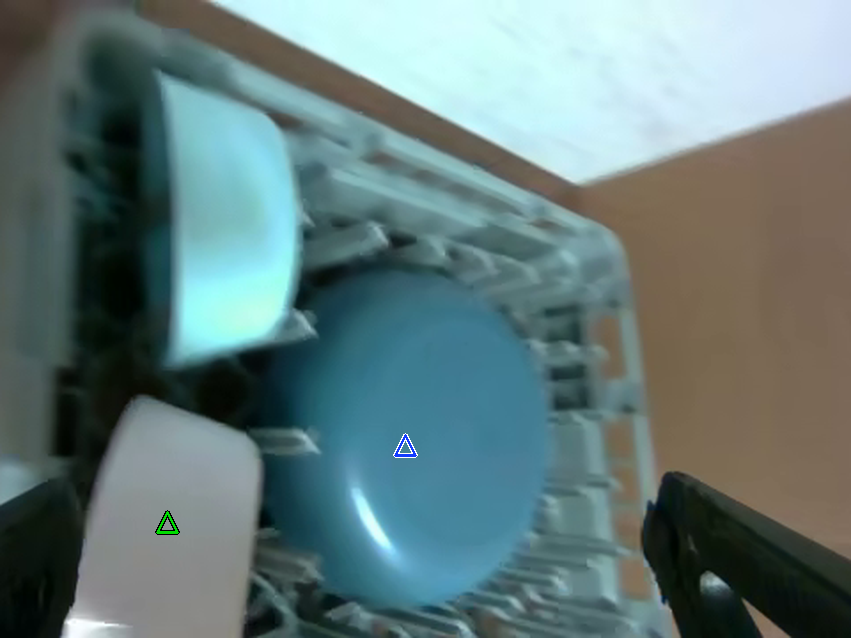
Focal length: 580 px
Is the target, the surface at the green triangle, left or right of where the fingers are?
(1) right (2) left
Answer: 2
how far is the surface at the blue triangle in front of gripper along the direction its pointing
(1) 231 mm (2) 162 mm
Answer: 2
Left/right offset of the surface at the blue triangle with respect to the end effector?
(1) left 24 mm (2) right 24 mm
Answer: 2
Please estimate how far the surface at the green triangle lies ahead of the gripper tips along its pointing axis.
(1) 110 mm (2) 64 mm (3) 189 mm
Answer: 2
